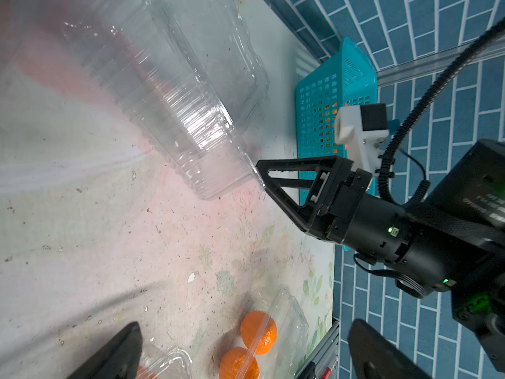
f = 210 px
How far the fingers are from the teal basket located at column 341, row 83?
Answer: 39.2 cm
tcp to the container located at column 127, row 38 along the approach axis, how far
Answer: 18.7 cm
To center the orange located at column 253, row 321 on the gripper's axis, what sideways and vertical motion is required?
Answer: 1.2 cm to the right and 21.7 cm down
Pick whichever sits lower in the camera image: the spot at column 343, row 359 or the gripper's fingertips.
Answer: the spot at column 343, row 359
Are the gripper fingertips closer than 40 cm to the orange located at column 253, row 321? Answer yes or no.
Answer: yes
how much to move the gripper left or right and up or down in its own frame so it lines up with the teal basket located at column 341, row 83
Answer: 16.4 cm to the right and 9.5 cm up
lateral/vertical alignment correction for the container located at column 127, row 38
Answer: 11.4 cm to the left and 12.8 cm up
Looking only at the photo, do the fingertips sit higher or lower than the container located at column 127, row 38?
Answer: lower
